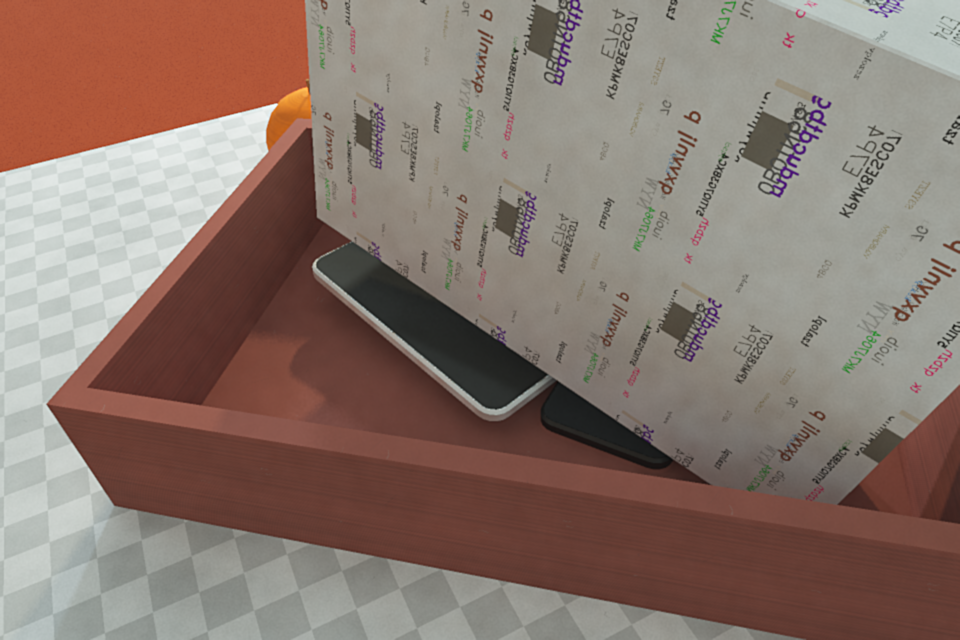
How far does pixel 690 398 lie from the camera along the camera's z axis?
12.39 inches

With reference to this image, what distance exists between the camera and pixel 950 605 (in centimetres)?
25.9

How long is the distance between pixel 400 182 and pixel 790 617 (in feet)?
0.827

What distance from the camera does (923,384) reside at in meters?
0.243

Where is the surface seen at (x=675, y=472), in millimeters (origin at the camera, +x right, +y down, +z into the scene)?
(94, 73, 355)

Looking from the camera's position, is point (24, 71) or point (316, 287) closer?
point (316, 287)

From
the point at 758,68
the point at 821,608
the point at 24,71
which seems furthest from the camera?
the point at 24,71

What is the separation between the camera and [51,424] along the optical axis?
0.405m

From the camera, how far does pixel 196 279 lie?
0.387 meters

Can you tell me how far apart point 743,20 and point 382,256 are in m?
0.234

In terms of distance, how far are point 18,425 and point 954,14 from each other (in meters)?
0.460

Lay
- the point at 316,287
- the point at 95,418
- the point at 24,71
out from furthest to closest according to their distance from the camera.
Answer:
the point at 24,71 > the point at 316,287 > the point at 95,418

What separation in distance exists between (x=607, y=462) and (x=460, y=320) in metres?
0.112

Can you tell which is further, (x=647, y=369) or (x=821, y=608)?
(x=647, y=369)

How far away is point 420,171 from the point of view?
34.4 centimetres

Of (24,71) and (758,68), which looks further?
(24,71)

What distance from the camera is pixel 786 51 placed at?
0.213 meters

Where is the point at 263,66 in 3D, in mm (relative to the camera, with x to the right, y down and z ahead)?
(-906, -1060, 3091)

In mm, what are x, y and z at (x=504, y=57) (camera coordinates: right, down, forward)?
(9, -98, 277)

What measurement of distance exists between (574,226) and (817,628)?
0.184 meters

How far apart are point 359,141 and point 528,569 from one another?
213 millimetres

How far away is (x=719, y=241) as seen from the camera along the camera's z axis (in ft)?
0.861

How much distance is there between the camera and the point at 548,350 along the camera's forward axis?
0.357 meters
